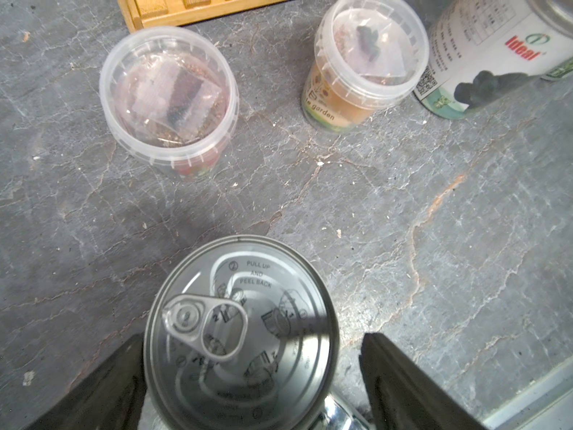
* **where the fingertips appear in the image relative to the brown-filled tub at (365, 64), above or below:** below
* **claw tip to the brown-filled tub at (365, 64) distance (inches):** 6.3
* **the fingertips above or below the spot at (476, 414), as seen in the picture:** above
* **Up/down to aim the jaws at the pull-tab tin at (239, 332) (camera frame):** up
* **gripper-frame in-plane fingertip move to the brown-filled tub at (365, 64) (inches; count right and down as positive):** 2.7, -3.8
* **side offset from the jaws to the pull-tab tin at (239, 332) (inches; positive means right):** -0.2
